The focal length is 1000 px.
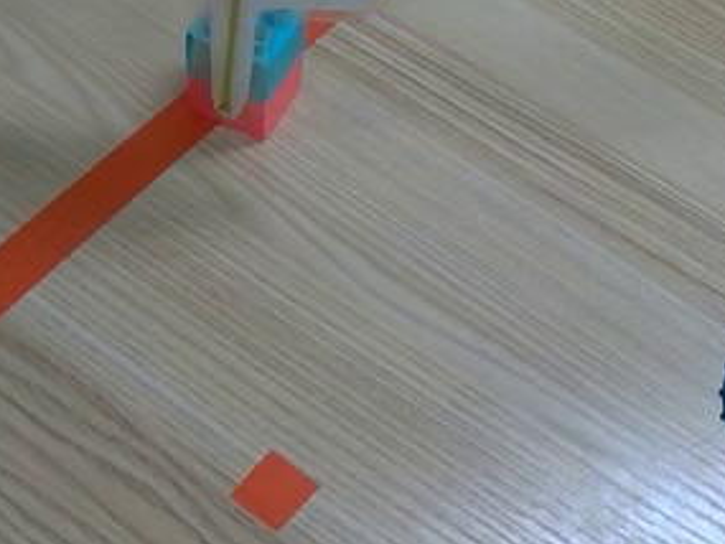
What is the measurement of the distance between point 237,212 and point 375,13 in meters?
0.12

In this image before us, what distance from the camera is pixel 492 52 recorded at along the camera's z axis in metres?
0.42

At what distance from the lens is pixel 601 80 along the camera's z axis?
42.2 centimetres

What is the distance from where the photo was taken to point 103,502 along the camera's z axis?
0.981ft

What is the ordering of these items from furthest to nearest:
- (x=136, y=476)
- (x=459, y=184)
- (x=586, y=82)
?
(x=586, y=82), (x=459, y=184), (x=136, y=476)

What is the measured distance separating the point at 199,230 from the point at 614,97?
183 mm

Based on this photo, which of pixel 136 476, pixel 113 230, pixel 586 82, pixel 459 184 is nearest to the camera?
pixel 136 476

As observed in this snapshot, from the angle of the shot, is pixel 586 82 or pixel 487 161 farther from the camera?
pixel 586 82

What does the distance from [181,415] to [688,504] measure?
0.551 feet

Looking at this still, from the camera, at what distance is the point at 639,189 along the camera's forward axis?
0.39 metres

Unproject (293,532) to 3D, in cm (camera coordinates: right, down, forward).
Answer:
(-2.1, 8.0, 30.1)

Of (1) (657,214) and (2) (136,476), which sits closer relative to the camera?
(2) (136,476)

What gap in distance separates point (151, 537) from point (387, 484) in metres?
0.07

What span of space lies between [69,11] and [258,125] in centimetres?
9.7

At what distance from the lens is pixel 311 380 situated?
329 millimetres

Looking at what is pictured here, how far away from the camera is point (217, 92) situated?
0.37m

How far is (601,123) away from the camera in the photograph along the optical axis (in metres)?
0.41

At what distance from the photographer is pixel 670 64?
0.43 metres

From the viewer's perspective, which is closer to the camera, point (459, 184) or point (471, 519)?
point (471, 519)

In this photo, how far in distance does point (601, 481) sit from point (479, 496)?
42mm

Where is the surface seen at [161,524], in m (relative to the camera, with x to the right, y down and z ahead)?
(-0.060, 0.076, 0.297)

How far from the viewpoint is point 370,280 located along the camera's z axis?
13.92 inches

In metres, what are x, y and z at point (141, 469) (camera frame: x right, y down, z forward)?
(-0.068, 0.061, 0.306)
